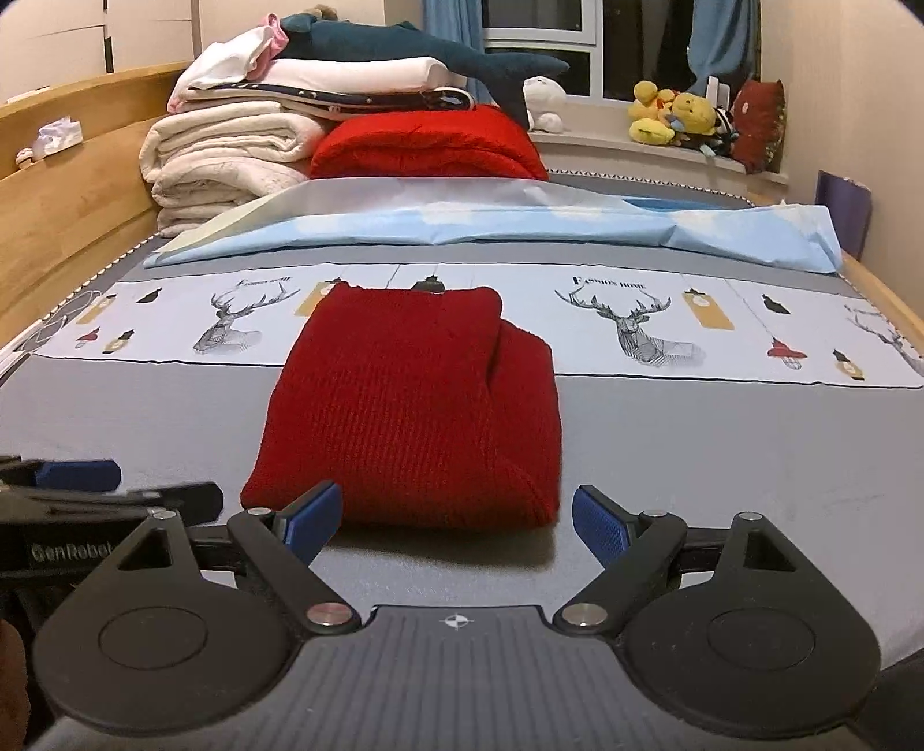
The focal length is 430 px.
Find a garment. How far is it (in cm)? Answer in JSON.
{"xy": [421, 402], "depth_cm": 33.8}
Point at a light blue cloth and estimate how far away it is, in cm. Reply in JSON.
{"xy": [447, 19], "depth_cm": 148.7}
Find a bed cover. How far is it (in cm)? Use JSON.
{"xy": [621, 444], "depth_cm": 41.2}
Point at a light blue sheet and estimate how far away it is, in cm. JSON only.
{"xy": [790, 235], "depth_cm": 80.0}
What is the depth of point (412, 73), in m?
0.88
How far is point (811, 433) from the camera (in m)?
0.39
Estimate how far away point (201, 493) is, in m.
0.17
